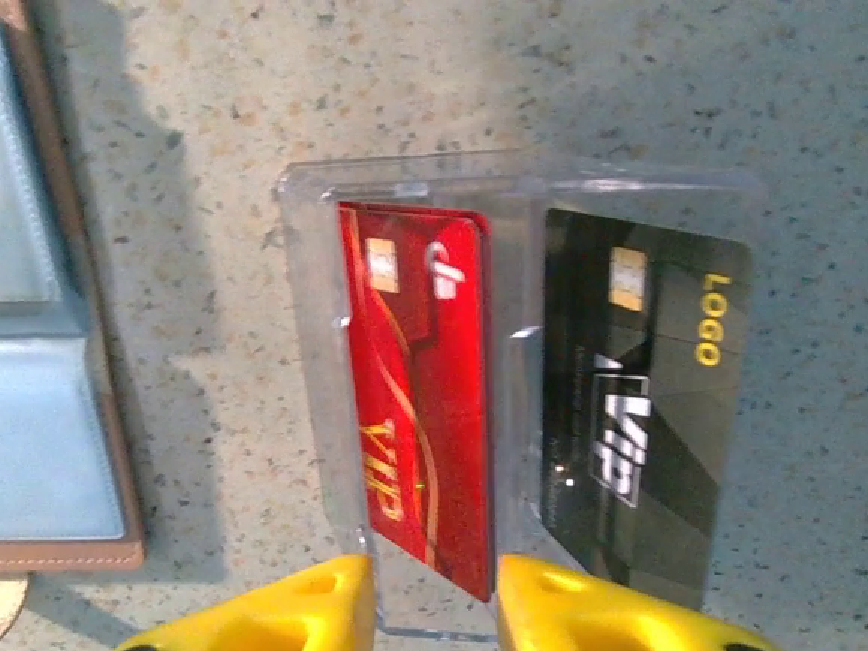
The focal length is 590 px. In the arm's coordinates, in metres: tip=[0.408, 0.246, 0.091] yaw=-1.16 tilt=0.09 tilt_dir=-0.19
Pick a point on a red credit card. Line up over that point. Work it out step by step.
Red credit card: pixel (413, 258)
Spot straight below the gripper: (426, 457)
Gap right in the picture: about -0.001 m
Gap up in the picture: about 0.044 m
Picture right, in the arm's axes = (cos(yaw), sin(yaw)) = (cos(-1.16), sin(-1.16)) = (0.399, -0.917)
Picture up, in the arm's axes = (-sin(yaw), cos(yaw)) = (0.917, 0.399)
Move = gap right * picture right + gap up * picture up = -0.001 * (0.399, -0.917) + 0.044 * (0.917, 0.399) = (0.040, 0.018) m
Target = tip + move = (0.408, 0.246) + (0.040, 0.018) = (0.448, 0.264) m
Distance to move = sqrt(0.040^2 + 0.018^2) = 0.044 m
Already lined up (within 0.02 m)? 0.044 >= 0.02, so no
